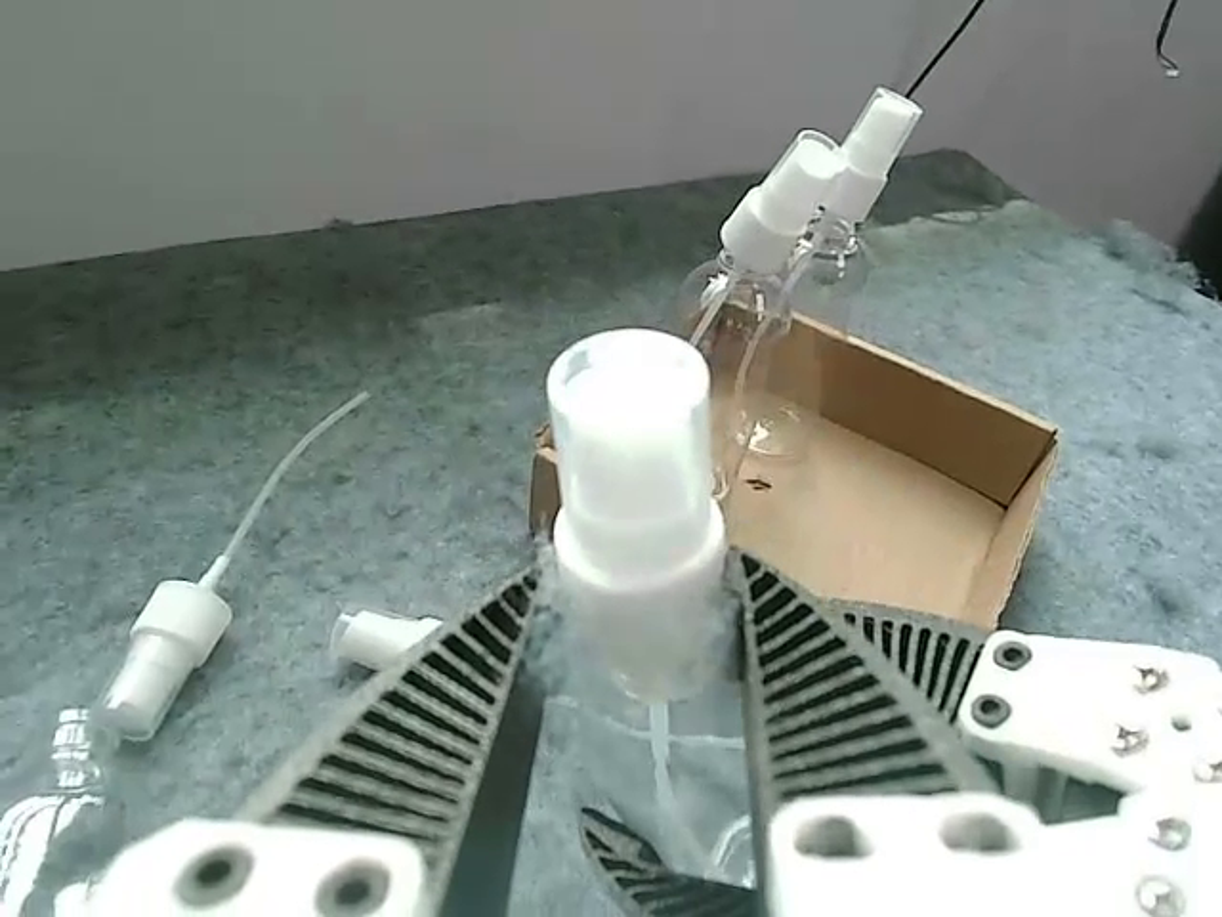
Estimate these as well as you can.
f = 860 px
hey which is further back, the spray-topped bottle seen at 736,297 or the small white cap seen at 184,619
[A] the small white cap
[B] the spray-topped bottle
[B] the spray-topped bottle
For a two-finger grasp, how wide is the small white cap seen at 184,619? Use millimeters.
18 millimetres
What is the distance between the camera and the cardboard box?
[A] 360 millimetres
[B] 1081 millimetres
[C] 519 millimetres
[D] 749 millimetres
[A] 360 millimetres
